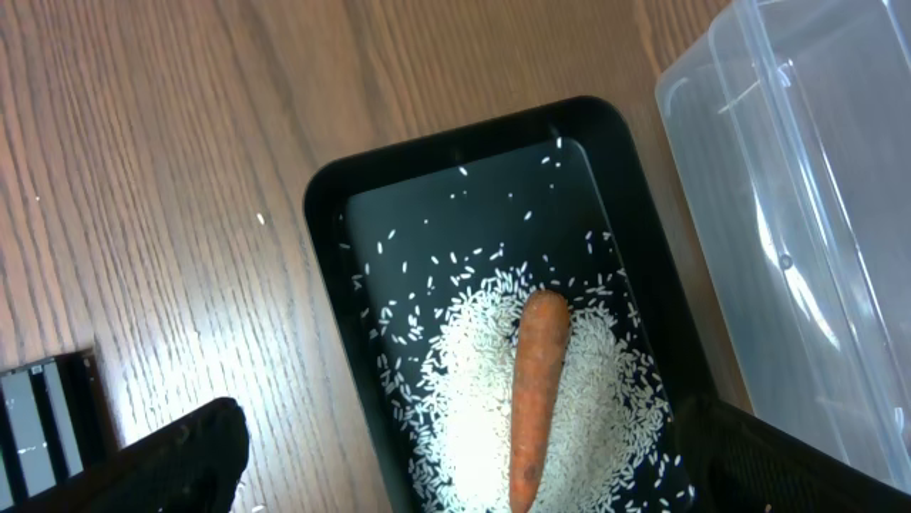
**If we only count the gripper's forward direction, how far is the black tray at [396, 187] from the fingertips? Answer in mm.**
200 millimeters more.

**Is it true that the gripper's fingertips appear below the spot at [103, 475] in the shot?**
No.

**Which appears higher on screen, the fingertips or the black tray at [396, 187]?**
The black tray at [396, 187] is higher in the camera image.

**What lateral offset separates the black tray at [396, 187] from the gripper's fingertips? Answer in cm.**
My estimate is 3.7 centimeters left.

